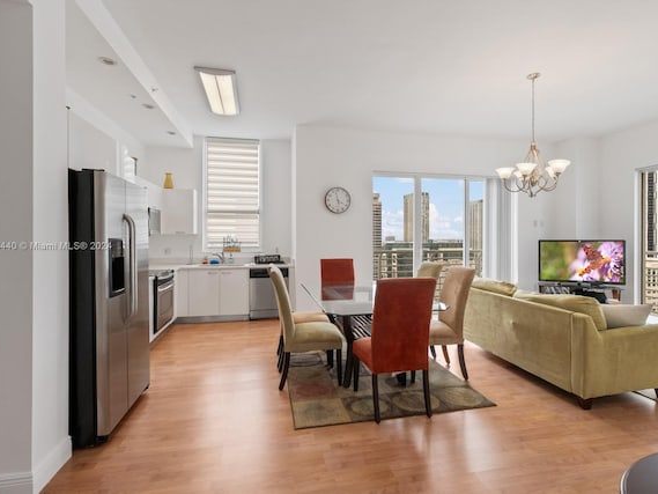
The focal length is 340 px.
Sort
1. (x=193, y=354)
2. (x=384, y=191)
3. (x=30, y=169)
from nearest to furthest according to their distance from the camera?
1. (x=30, y=169)
2. (x=193, y=354)
3. (x=384, y=191)

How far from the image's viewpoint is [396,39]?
2868mm

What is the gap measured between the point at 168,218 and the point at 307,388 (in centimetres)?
360

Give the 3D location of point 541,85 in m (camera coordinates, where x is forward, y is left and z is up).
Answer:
(3.69, -2.32, 1.76)

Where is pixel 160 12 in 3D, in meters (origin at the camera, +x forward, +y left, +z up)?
(2.56, 1.25, 1.74)

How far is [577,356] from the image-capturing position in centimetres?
247

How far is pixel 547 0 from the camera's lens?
7.78 ft

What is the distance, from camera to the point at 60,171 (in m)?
1.99

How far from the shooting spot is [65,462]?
6.53 ft

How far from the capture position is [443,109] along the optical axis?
4.42 meters

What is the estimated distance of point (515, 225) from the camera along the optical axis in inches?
233

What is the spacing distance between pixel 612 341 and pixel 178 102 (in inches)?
196

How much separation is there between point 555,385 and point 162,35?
4360 mm

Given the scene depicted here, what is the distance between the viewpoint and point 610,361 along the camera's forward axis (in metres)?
2.48

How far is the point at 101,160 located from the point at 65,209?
151 centimetres

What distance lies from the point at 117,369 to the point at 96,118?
9.87ft

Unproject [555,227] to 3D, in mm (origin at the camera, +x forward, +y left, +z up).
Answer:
(5987, -4013, 348)

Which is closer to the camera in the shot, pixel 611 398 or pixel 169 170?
pixel 611 398

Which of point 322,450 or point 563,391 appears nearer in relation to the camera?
point 322,450

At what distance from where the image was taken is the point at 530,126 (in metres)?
5.11

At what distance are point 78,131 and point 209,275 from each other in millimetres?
2887

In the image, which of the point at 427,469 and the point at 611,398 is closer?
the point at 427,469

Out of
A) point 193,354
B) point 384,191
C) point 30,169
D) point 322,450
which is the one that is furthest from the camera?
point 384,191
